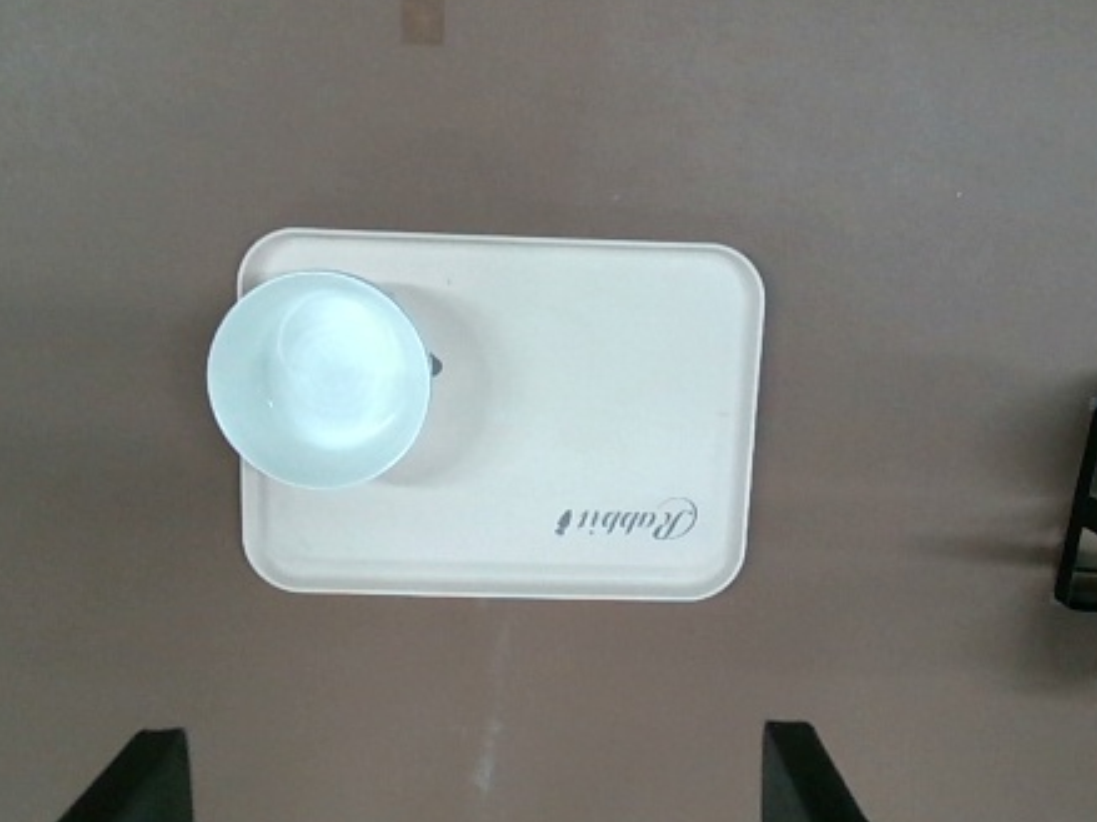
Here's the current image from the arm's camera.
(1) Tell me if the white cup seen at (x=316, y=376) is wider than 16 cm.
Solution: no
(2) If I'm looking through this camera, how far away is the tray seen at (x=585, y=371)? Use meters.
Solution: About 0.578 m from the camera.
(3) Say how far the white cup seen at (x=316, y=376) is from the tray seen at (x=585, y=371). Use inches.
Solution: Around 6.2 in, point to point.
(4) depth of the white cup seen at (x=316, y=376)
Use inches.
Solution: 22.0 in.
